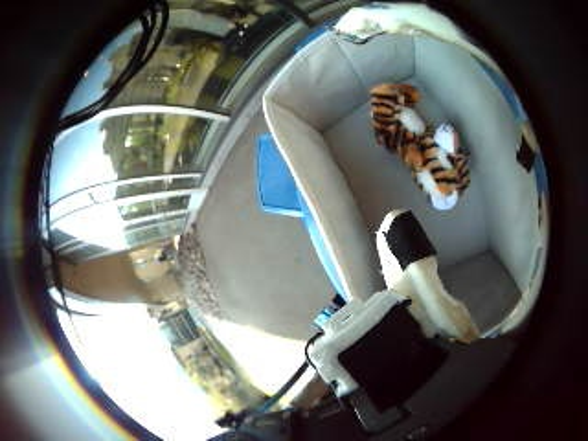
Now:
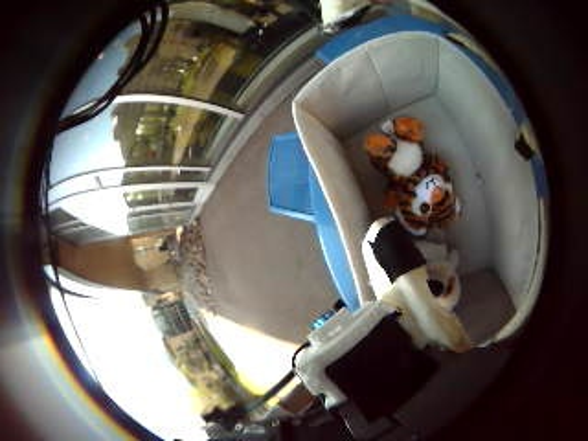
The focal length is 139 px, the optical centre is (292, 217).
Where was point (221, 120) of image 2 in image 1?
[208, 124]
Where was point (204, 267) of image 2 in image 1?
[205, 273]
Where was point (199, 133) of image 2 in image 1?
[187, 139]
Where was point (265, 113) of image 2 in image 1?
[251, 113]
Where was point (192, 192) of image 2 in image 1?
[185, 199]
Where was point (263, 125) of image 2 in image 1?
[250, 126]
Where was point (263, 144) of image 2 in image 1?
[252, 144]
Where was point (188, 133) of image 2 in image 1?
[176, 140]
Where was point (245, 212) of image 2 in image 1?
[239, 214]
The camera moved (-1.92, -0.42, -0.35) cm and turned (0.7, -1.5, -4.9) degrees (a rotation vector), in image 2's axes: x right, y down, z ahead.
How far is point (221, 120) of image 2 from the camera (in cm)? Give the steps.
Same point in image 1: (208, 124)
Lens distortion: too large to triangulate
Estimated depth ~ 135.9 cm
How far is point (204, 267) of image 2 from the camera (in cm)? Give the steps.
Same point in image 1: (205, 273)
Lens distortion: too large to triangulate
Estimated depth ~ 364.7 cm
